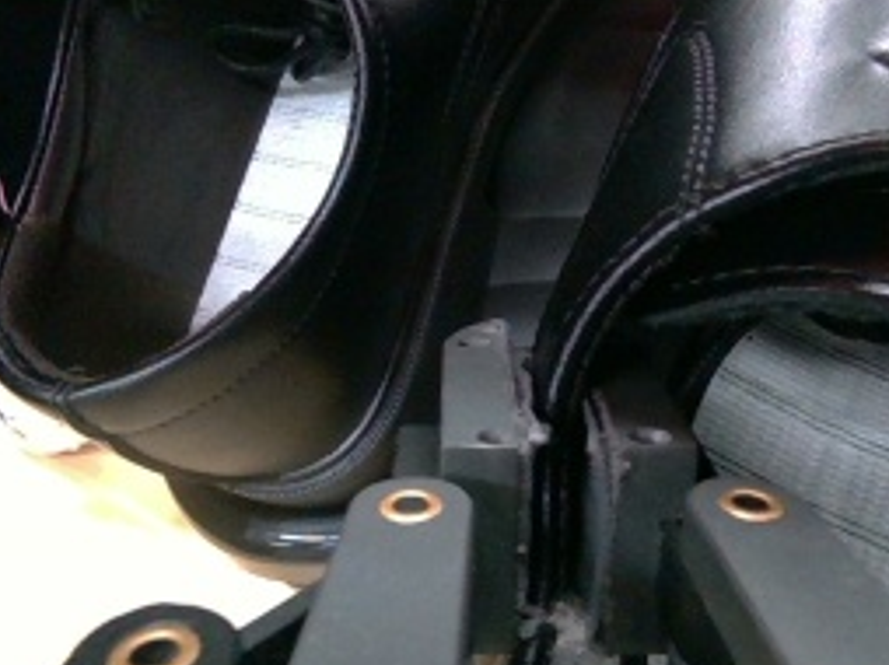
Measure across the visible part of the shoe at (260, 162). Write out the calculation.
Actual size ~ 10.4 cm
Opposite edges: (55, 90), (487, 242)
Size in the image = sqrt((487 - 55)**2 + (242 - 90)**2) = 458 px
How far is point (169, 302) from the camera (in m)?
0.192
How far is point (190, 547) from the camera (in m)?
0.329
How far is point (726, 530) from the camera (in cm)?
6.6
